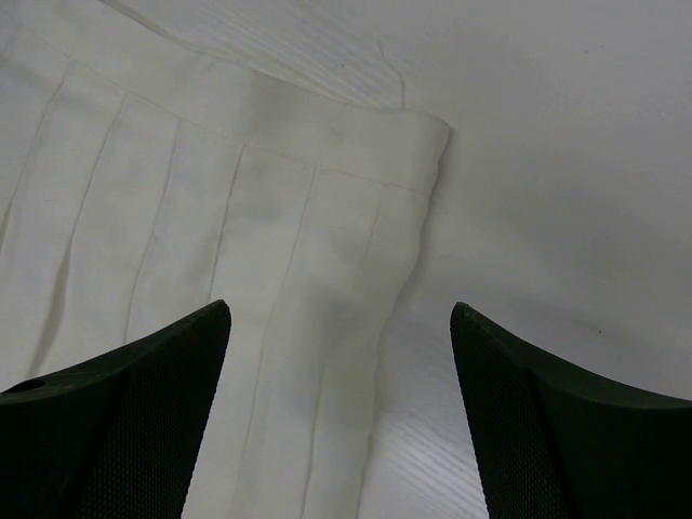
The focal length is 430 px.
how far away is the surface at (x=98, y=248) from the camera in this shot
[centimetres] Maybe 22.8cm.
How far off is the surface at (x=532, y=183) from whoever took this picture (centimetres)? Looks like 19.5cm.
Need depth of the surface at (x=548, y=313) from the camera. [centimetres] Approximately 20.2cm.
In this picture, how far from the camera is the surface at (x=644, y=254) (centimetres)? Somewhere near 19.2cm.
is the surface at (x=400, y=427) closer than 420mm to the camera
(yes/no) yes
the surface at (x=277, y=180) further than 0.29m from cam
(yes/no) no
